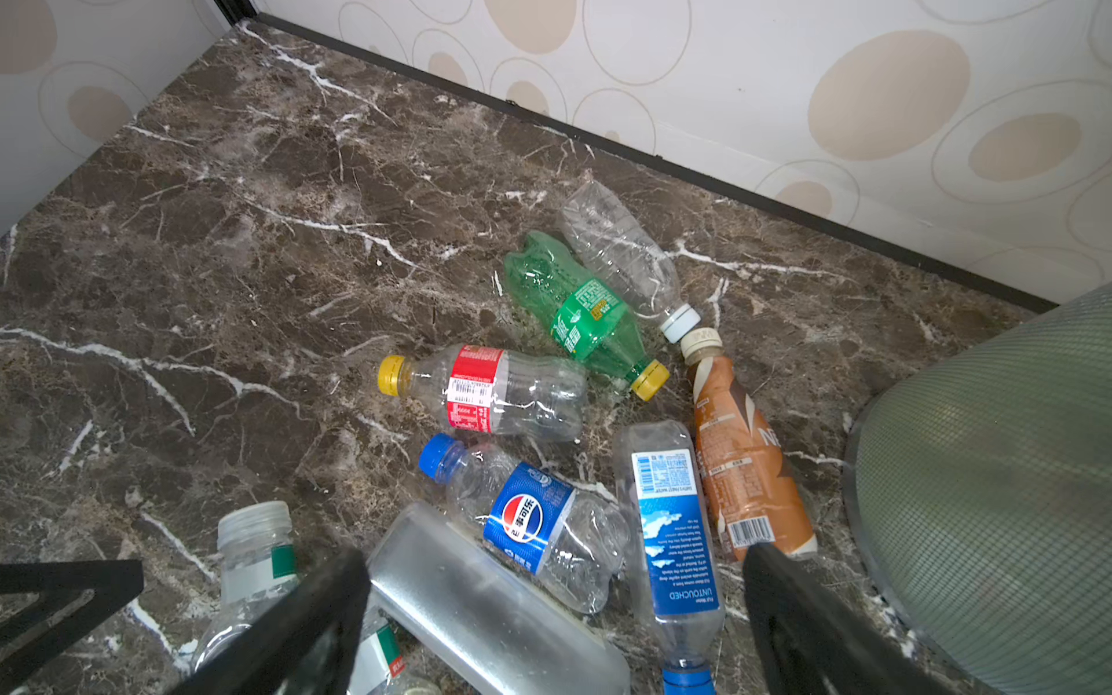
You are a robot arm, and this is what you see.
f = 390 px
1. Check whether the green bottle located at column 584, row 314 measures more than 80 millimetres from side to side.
no
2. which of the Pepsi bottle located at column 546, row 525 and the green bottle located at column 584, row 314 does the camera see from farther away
The green bottle is further away.
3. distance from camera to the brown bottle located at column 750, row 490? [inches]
I'd estimate 10.1 inches.
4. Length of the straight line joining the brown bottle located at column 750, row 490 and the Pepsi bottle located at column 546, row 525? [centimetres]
roughly 13.6 centimetres
